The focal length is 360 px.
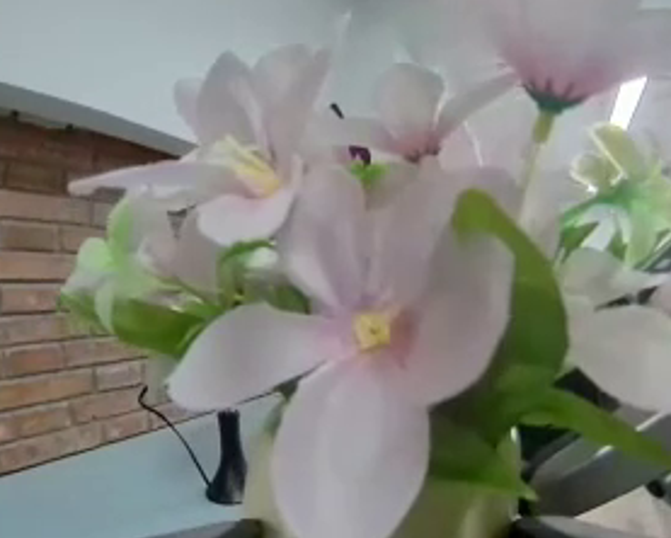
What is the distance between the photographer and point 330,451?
60mm

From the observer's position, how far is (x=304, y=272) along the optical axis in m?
0.069

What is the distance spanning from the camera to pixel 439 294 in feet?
0.207

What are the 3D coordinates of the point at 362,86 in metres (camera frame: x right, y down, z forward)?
(0.086, -0.664, 1.294)

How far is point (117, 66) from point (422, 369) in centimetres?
82.5

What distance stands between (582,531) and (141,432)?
0.901 metres

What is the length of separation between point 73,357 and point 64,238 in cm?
23.4

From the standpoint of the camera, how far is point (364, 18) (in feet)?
4.519

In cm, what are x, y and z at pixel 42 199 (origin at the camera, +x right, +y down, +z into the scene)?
(-55.8, -15.3, 62.0)

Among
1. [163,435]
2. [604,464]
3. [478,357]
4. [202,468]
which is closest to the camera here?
[478,357]

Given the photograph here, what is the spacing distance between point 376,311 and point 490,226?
0.085 feet

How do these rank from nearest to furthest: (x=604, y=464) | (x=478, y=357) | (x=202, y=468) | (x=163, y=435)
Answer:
(x=478, y=357), (x=604, y=464), (x=202, y=468), (x=163, y=435)

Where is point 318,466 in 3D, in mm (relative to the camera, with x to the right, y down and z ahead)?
(-4, 35, 59)

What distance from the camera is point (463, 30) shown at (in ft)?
4.028

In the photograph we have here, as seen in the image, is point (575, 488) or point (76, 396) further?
point (76, 396)

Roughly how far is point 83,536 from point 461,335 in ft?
1.867

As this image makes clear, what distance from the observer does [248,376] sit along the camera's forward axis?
67mm

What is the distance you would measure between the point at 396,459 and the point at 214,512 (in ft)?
1.693

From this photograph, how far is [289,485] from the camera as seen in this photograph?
5.9 centimetres

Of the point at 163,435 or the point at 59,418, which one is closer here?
the point at 59,418

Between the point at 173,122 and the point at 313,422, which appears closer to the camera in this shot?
the point at 313,422

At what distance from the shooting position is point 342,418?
0.062m

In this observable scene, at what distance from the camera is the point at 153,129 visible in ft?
2.317
